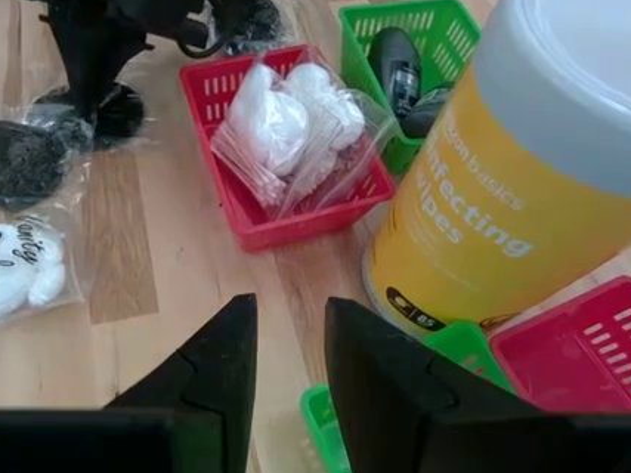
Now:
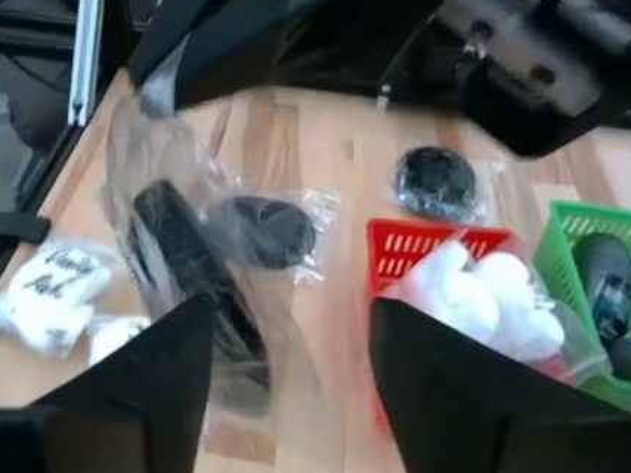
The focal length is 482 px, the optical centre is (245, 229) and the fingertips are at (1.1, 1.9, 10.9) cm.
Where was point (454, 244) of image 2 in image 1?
[259, 67]
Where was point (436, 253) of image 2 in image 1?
[246, 80]
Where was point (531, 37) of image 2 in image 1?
out of view
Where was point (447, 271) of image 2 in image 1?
[258, 93]
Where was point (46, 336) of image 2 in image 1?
out of view
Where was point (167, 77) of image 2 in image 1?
out of view
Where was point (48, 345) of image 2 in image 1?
out of view
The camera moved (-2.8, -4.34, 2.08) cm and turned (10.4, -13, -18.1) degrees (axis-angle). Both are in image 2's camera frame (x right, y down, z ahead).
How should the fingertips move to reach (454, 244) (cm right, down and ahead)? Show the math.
Same point in image 1: (259, 67)
Lens distortion: small
Corrected for the turn = (259, 67) rotated by (-10.4, 13, 18.1) degrees = (404, 183)
Disparity in y = 183 − 244 = -61 px
Pixels from centre = 183 − 229 = -46 px
Depth = (focal length × move down − pixels from centre × move ahead) ÷ disparity = (482 × (-4.34) − (-46) × 2.08) ÷ (-61) = (-2091.88 − (-95.68)) ÷ (-61) = -1996.2 ÷ (-61) = 32.7 cm
Right of the camera = (x − centre x) × depth ÷ focal length = (454 − 245) × 32.7 ÷ 482 = 14.2 cm
Down from the camera = (y − centre y) × depth ÷ focal length = (244 − 229) × 32.7 ÷ 482 = 1.0 cm
From the fingertips = (right, down, depth) − fingertips = (14.2, 1.0, 32.7) − (1.1, 1.9, 10.9) = (13.1, -0.9, 21.8) cm
Between the fingers? no
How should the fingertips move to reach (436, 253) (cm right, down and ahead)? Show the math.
Same point in image 1: (246, 80)
Lens distortion: small
Corrected for the turn = (246, 80) rotated by (-10.4, 13, 18.1) degrees = (387, 192)
Disparity in y = 192 − 253 = -61 px
Pixels from centre = 192 − 229 = -37 px
Depth = (focal length × move down − pixels from centre × move ahead) ÷ disparity = (482 × (-4.34) − (-37) × 2.08) ÷ (-61) = (-2091.88 − (-76.96)) ÷ (-61) = -2014.92 ÷ (-61) = 33.0 cm
Right of the camera = (x − centre x) × depth ÷ focal length = (436 − 245) × 33.0 ÷ 482 = 13.1 cm
Down from the camera = (y − centre y) × depth ÷ focal length = (253 − 229) × 33.0 ÷ 482 = 1.6 cm
From the fingertips = (right, down, depth) − fingertips = (13.1, 1.6, 33.0) − (1.1, 1.9, 10.9) = (12.0, -0.3, 22.1) cm
Between the fingers? no
